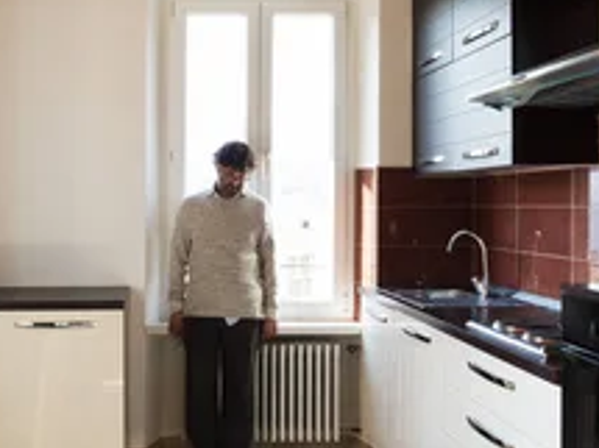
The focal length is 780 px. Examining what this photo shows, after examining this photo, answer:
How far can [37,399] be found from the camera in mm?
3133

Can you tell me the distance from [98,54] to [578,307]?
2.52 metres

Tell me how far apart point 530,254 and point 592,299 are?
5.00 ft

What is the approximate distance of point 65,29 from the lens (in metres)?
3.61

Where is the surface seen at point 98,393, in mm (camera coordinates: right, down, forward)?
(-841, 705, 3175)

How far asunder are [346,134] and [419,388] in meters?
1.55

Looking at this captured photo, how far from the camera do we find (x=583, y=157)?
116 inches

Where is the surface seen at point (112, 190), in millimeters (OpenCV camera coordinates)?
(-905, -162, 3663)

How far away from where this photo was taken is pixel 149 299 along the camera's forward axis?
12.4ft

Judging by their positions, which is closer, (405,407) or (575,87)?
(575,87)

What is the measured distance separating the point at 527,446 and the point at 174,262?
6.02ft

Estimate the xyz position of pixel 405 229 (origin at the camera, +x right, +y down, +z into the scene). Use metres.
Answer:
(0.48, 0.02, 3.90)

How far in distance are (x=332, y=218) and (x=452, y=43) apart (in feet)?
3.85

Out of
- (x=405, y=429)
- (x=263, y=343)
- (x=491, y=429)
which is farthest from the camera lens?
(x=263, y=343)

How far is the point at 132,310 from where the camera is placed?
142 inches

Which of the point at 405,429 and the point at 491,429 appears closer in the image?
the point at 491,429

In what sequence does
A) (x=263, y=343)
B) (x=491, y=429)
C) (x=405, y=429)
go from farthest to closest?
1. (x=263, y=343)
2. (x=405, y=429)
3. (x=491, y=429)

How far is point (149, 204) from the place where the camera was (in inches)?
148

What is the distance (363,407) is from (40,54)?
7.56 ft

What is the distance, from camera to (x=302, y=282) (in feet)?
13.5

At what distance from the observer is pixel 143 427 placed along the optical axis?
12.1 feet

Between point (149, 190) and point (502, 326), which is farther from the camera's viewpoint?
point (149, 190)

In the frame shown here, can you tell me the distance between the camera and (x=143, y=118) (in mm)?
3660
